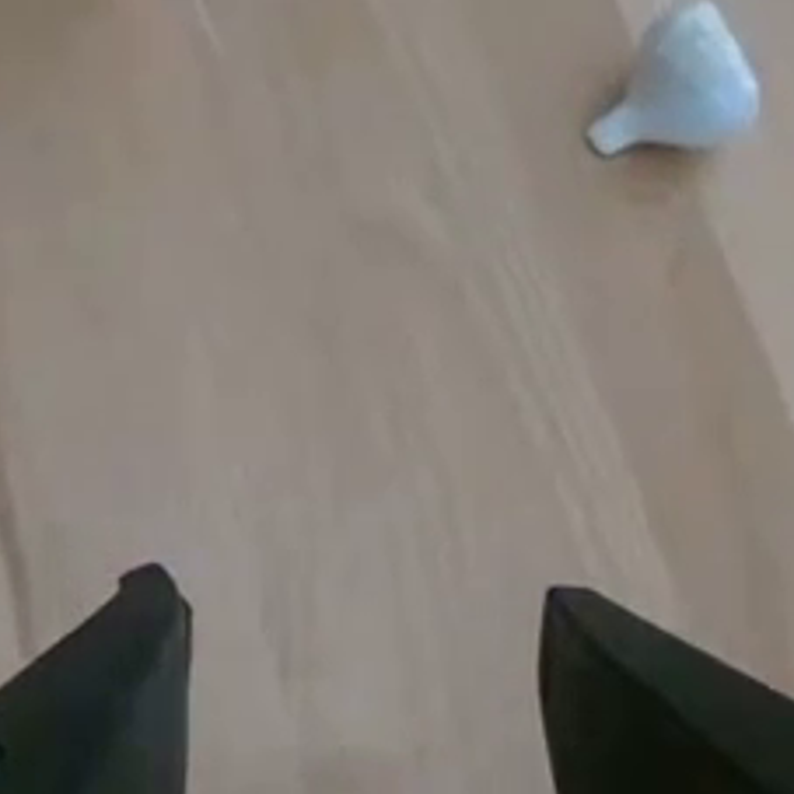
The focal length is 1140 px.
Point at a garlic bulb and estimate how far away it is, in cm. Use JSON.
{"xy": [690, 106], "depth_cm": 28.2}
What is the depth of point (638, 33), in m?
0.312
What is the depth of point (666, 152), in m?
0.300
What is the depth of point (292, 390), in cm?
25.9
